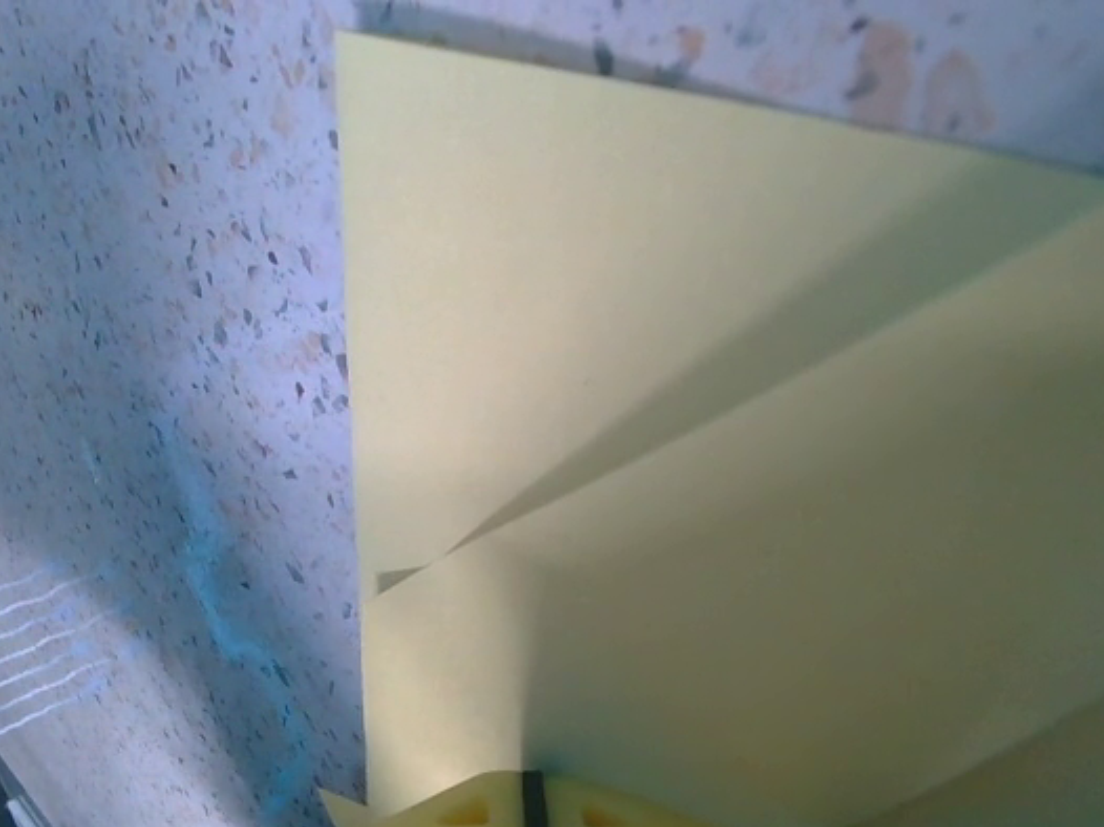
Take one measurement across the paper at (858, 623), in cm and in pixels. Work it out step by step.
Actual size ≈ 3.0 cm
Edges: (743, 406), (943, 782)
Apparent size = √((943 − 743)² + (782 − 406)²) = 426 px
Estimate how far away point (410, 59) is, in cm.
6.8
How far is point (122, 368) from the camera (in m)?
0.14
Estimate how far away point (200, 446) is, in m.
0.13
